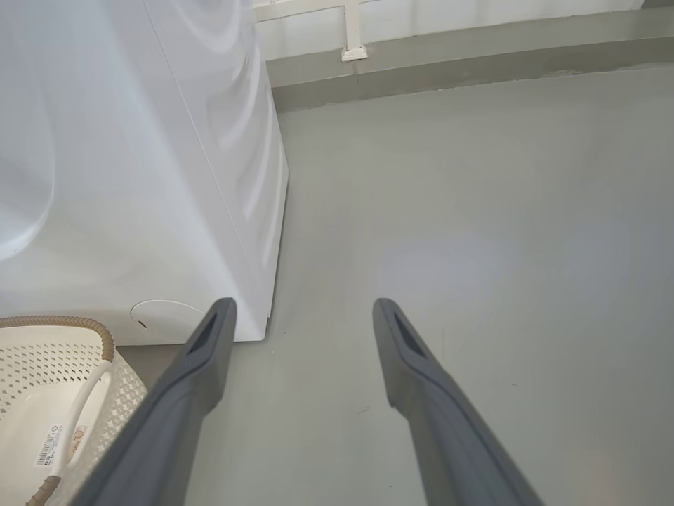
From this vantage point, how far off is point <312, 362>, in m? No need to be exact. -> Approximately 0.42 meters.
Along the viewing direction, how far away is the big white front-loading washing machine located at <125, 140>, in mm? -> Approximately 217 millimeters.
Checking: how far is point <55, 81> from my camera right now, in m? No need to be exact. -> Approximately 0.19 meters.
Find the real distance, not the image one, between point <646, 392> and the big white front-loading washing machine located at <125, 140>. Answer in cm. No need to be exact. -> Approximately 53 centimeters.
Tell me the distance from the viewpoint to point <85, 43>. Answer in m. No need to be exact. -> Approximately 0.17 meters.
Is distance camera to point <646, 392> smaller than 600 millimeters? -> Yes.
